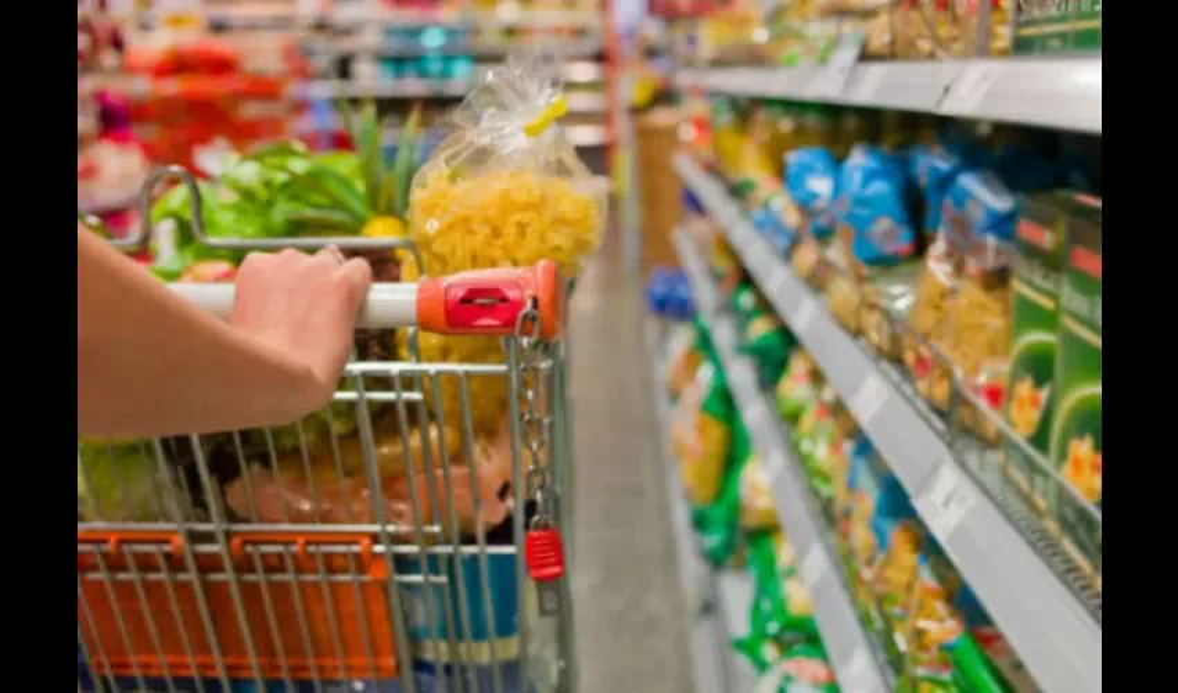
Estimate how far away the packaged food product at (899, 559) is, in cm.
146.9
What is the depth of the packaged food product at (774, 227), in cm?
222.9
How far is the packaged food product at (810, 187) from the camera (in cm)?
201.2
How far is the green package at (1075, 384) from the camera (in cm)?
97.7
